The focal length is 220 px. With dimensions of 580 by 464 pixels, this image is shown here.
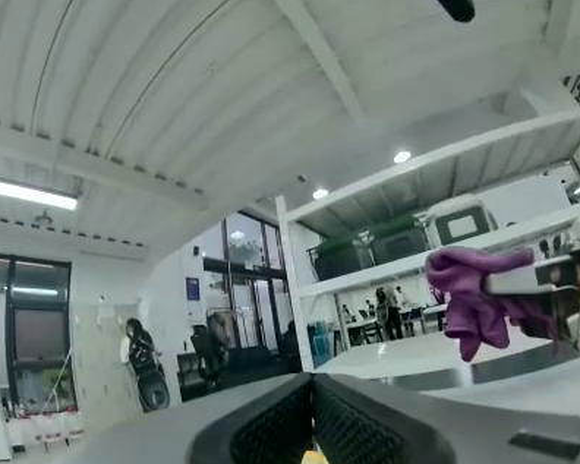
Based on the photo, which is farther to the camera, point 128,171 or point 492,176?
point 128,171

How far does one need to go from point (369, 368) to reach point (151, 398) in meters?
2.510

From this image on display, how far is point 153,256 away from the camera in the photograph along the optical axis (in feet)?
11.550

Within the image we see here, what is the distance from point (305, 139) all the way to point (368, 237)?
129.8 centimetres

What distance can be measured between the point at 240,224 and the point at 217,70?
5334 mm

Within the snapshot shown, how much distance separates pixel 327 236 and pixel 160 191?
177.8 cm

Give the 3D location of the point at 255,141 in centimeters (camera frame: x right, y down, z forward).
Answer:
(-32.8, -86.6, 207.0)

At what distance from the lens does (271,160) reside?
224.1 centimetres

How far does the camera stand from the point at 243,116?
5.886 feet

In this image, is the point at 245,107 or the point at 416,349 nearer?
the point at 416,349

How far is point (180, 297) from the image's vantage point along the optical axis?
385.1cm

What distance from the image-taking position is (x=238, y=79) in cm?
148.1

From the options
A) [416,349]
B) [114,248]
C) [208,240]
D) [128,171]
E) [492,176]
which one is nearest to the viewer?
[416,349]

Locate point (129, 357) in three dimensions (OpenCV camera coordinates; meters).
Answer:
(-1.929, 1.407, 2.044)

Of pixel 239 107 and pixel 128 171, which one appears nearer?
pixel 239 107

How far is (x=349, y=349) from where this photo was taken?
4.585 feet

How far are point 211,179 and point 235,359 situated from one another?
74.27 inches

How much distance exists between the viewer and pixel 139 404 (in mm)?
2153

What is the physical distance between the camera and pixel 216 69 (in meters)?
1.372

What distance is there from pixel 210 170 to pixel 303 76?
4.323 feet

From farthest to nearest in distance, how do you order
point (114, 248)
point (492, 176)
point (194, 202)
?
point (114, 248)
point (194, 202)
point (492, 176)

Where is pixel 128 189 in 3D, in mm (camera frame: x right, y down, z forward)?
(-1572, -454, 1934)

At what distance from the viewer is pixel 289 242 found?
4.007 feet
